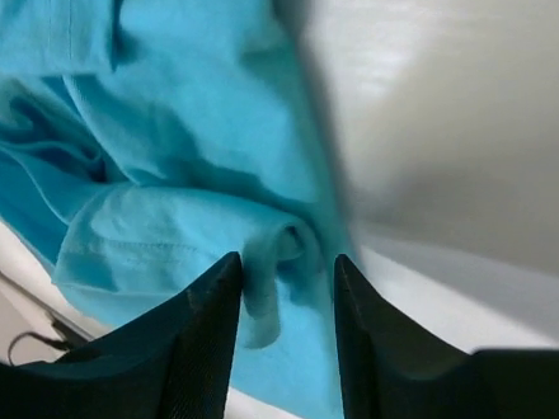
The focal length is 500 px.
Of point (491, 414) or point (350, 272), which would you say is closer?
point (491, 414)

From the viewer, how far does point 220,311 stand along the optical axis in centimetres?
12.0

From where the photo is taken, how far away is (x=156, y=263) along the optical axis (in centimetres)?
17.8

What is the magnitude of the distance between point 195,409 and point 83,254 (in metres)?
0.113

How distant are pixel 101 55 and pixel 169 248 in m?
0.065

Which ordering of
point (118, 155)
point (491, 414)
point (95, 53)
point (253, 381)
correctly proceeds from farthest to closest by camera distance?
point (253, 381) → point (118, 155) → point (95, 53) → point (491, 414)

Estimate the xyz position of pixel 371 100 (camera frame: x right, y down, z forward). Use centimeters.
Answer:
(2.2, -2.6, 12.0)

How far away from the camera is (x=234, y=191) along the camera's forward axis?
6.26 inches

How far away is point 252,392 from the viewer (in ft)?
0.797

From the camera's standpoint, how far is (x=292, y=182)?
0.467 ft

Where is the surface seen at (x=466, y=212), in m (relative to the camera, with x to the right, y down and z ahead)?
(0.048, 0.001, 0.124)

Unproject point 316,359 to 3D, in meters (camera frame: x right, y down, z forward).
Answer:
(0.015, 0.058, 0.194)

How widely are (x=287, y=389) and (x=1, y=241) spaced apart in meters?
0.475

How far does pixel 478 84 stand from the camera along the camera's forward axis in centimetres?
10.0

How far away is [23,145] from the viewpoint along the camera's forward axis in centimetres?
19.8

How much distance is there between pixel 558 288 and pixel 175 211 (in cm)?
11.3

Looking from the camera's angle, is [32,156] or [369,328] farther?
[32,156]

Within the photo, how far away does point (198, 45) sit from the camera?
0.412 feet

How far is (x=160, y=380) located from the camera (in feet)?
0.245

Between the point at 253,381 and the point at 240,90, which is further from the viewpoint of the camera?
the point at 253,381

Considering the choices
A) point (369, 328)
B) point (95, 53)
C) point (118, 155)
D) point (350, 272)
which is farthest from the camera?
point (118, 155)

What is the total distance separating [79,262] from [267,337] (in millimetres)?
79

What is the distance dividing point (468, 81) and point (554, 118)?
0.061 ft
